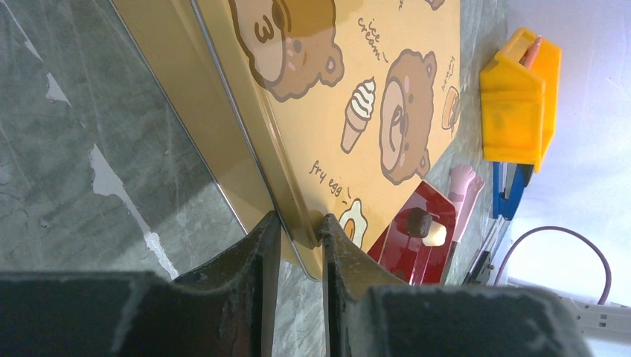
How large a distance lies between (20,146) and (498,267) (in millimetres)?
792

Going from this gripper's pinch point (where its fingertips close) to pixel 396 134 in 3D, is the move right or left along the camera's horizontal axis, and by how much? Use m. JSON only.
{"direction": "right", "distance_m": 0.052}

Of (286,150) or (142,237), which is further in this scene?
(142,237)

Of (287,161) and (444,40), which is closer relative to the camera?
(287,161)

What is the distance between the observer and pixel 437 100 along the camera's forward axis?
210 mm

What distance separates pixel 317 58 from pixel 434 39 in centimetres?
10.6

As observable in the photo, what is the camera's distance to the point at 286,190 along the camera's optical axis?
128mm

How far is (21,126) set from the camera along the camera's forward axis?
4.42 inches

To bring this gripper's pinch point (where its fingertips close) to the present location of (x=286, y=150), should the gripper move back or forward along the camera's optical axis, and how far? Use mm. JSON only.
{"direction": "back", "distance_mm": 29}

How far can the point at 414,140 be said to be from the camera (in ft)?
0.650

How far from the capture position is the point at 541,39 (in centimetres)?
46.0

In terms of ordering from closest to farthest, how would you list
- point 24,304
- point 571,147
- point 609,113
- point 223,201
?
point 24,304 → point 223,201 → point 609,113 → point 571,147

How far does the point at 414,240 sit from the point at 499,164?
0.971 feet

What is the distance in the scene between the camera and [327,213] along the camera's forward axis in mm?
145

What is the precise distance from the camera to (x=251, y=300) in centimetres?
8.4

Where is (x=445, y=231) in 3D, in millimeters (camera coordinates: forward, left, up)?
(380, -155, -61)

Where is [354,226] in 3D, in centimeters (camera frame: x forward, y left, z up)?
(16.3, -2.0, -2.3)

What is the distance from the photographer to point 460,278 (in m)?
0.531

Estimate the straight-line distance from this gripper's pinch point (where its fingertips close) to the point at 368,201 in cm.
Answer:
4.1

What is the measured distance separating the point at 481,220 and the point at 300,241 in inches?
20.65

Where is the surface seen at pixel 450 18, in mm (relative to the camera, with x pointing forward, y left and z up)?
(203, -87, 103)

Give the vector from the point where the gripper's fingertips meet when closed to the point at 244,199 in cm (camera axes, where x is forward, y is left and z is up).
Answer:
(1.1, 2.9, 0.8)

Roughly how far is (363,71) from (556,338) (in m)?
0.133

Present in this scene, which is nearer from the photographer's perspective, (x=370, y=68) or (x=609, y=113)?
(x=370, y=68)

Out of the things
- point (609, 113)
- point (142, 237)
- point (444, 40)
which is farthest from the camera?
point (609, 113)

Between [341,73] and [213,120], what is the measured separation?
57 millimetres

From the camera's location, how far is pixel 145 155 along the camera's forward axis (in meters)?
0.144
